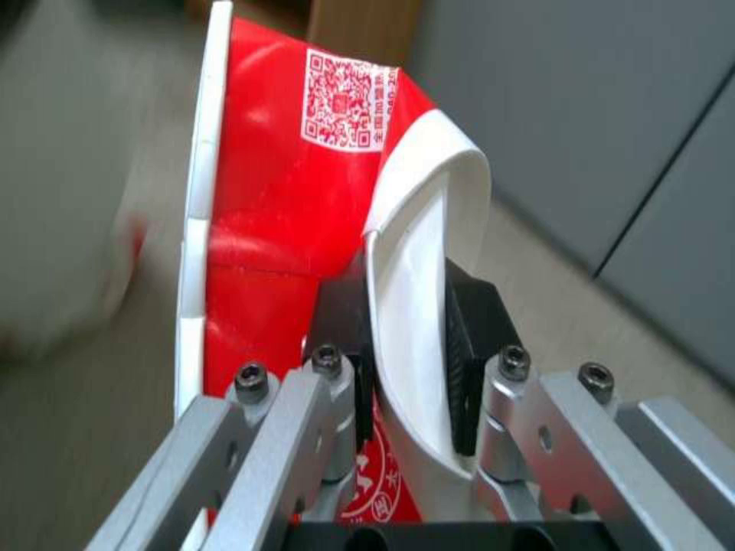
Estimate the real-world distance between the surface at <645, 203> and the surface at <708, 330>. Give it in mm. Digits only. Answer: 202
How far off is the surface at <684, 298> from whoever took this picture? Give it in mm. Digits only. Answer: 669
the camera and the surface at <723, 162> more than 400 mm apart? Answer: Yes
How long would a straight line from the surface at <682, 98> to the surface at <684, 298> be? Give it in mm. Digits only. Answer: 266
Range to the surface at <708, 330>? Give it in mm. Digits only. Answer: 659
